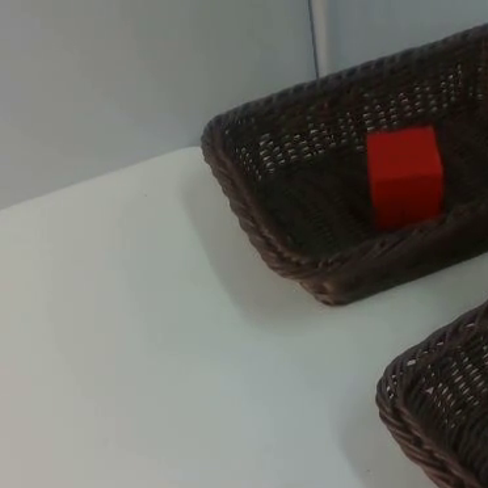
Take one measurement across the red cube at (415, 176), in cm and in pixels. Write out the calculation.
Actual span ≈ 4.9 cm
Opposite edges: (371, 182), (441, 173)
Span in pixels = √((441 - 371)² + (182 - 173)²) = 71 px
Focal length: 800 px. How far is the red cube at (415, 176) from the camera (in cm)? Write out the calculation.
Distance from the camera = focal length · actual span / span in pixels = 800 · 4.9 / 71 = 55.2 cm
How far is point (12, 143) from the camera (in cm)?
63.5
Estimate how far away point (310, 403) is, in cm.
52.5
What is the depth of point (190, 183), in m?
0.677
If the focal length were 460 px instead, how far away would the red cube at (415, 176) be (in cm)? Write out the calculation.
Distance from the camera = focal length · actual span / span in pixels = 460 · 4.9 / 71 = 31.7 cm
